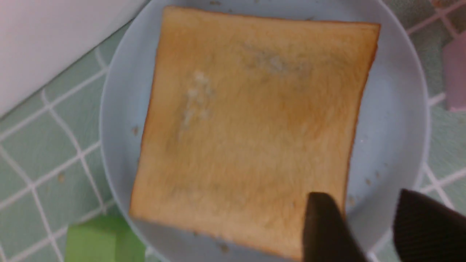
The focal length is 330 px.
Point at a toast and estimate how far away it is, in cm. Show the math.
Pixel: (248, 119)
Endpoints: (233, 241), (272, 18)
Size in pixels = sqrt((272 - 233)^2 + (241 - 18)^2) = 226 px
Real size ≈ 11.4 cm
Distance = focal length * real size / size in pixels = 330 * 11.4 / 226 = 16.6 cm
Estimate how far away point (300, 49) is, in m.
0.163
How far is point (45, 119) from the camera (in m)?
0.252
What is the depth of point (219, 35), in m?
0.175
